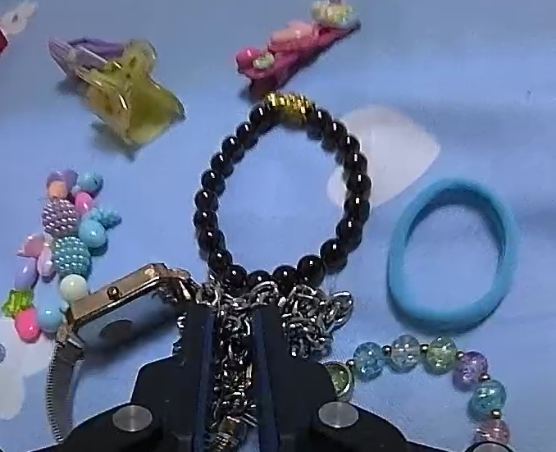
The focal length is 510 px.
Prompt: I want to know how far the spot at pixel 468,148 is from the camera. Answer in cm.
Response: The spot at pixel 468,148 has a depth from the camera of 14.5 cm.

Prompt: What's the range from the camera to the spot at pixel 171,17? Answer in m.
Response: In this image, the depth of the spot at pixel 171,17 is roughly 0.235 m.

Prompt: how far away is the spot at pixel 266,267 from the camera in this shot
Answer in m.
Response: The spot at pixel 266,267 lies at roughly 0.144 m from the camera.

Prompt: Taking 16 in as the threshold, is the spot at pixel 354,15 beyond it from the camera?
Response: no

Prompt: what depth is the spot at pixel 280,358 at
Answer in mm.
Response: From the lens, the spot at pixel 280,358 is about 101 mm away.

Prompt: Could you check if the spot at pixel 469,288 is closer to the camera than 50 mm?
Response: no

